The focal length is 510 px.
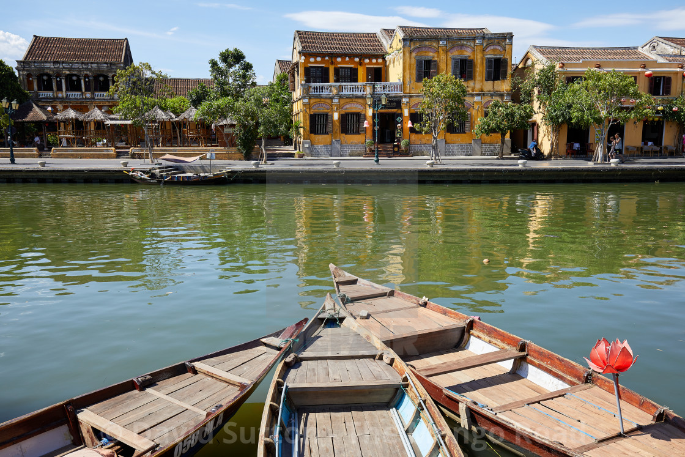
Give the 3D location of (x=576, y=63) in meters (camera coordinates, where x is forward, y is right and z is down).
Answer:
(36.00, 16.52, -11.62)

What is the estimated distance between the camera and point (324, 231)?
16984 millimetres

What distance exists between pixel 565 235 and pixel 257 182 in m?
18.1

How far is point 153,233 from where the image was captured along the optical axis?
1675 cm

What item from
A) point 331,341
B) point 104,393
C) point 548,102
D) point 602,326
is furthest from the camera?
point 548,102

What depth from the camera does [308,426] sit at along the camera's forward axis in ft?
17.4

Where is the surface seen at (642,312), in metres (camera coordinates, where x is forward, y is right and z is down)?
(9.60, 5.65, 1.58)

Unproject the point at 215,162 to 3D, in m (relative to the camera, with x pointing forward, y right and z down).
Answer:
(34.75, -8.65, -4.50)

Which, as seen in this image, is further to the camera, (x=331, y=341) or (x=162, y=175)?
(x=162, y=175)

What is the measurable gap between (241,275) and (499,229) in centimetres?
934

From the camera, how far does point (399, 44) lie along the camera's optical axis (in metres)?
37.4

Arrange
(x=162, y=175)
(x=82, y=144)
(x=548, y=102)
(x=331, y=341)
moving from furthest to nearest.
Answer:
(x=82, y=144) → (x=548, y=102) → (x=162, y=175) → (x=331, y=341)

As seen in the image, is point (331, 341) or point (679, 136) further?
point (679, 136)

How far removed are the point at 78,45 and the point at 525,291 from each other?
168ft

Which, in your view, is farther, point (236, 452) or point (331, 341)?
point (331, 341)

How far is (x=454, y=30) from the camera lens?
38375mm

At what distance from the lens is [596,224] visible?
1783 centimetres

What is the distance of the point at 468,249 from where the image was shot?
1458 cm

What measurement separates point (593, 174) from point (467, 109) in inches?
454

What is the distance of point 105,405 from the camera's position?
560cm

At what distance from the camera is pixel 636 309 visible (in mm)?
9766

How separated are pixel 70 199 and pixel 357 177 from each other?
48.2 ft

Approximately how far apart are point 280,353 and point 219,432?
131 cm
